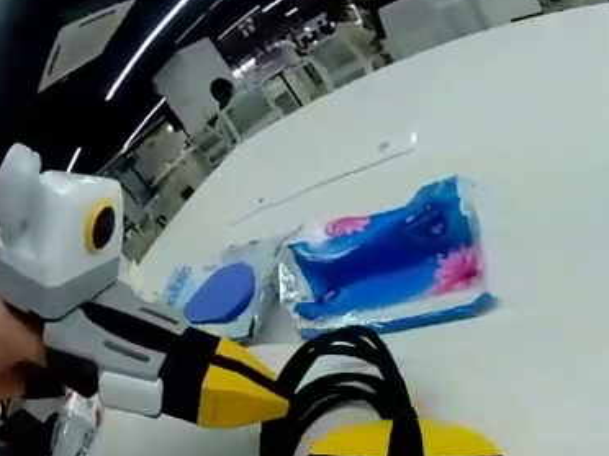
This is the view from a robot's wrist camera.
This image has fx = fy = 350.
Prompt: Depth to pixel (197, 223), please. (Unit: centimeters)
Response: 68.6 cm.

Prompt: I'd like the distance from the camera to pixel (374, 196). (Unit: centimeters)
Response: 30.9 cm.

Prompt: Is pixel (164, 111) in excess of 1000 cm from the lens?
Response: No.

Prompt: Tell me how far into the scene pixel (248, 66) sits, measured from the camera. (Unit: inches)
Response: 138.6 in.

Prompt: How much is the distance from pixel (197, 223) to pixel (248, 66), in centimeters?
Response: 337.5 cm.

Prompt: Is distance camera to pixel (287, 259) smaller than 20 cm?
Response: No.

